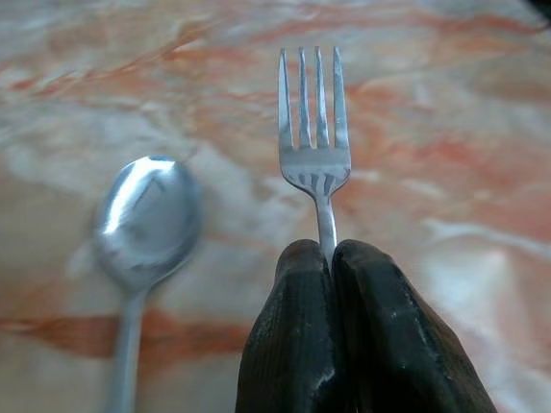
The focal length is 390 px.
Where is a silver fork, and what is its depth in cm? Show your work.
Pixel: (318, 170)
Edge pixels: (280, 159), (349, 155)
Apparent size = √((349 - 280)² + (159 - 155)²) = 69 px
Physical size ≈ 2.5 cm
Depth = focal length × physical size / apparent size = 390 × 2.5 / 69 = 14.1 cm
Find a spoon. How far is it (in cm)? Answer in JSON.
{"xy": [149, 220], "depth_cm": 13.5}
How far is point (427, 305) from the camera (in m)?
0.069
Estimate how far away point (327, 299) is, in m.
0.070
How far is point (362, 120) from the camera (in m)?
0.217
